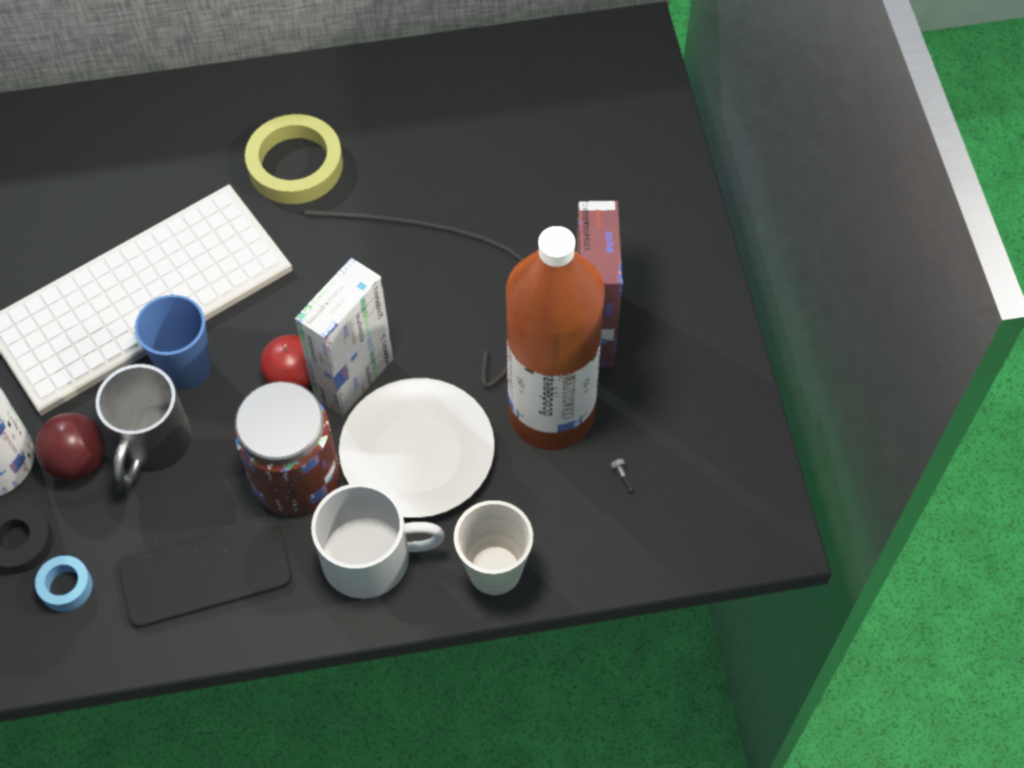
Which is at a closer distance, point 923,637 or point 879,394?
point 879,394

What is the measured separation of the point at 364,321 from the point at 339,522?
197mm

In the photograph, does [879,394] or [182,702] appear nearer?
[879,394]

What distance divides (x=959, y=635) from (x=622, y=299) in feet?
3.353

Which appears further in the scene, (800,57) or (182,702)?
(182,702)

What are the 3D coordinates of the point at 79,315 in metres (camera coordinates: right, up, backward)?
(-0.452, 0.072, -1.641)

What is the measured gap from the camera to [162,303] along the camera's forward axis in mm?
1569

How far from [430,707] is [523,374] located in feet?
3.297

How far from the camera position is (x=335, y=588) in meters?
1.510

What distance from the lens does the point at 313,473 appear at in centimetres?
148.2

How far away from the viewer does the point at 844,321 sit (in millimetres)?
1463

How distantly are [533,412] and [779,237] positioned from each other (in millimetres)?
343

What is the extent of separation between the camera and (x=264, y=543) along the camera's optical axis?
152.6cm

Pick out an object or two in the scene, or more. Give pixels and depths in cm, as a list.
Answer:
- mug (364, 538): 153.2 cm

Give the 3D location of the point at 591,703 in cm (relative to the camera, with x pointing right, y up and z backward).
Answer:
(11.8, -47.4, -233.3)

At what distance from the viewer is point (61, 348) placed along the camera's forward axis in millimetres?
1622

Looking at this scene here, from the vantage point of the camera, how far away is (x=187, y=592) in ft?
4.928

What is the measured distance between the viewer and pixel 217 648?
4.868 ft
